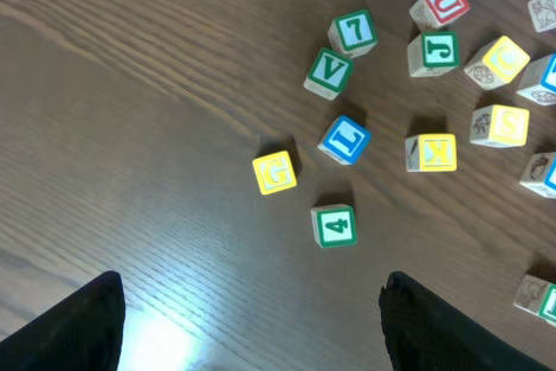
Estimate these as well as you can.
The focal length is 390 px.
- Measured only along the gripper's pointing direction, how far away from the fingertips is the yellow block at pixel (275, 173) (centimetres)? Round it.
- 21 centimetres more.
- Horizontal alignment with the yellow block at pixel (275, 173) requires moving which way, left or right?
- It's right for the yellow block at pixel (275, 173).
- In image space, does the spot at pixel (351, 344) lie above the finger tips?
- No.
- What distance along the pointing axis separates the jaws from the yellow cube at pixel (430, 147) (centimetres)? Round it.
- The yellow cube at pixel (430, 147) is 22 centimetres ahead.
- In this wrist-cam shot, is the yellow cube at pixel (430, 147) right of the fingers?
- Yes
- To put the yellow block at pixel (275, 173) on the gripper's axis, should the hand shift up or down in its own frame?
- In gripper coordinates, the vertical direction toward the yellow block at pixel (275, 173) is down.
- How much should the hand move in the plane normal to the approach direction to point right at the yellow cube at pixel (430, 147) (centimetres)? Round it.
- The sideways and vertical offset from the gripper's axis to the yellow cube at pixel (430, 147) is 15 centimetres to the right and 6 centimetres down.
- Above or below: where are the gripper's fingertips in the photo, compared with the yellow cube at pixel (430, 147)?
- In the photo, the gripper's fingertips are below the yellow cube at pixel (430, 147).
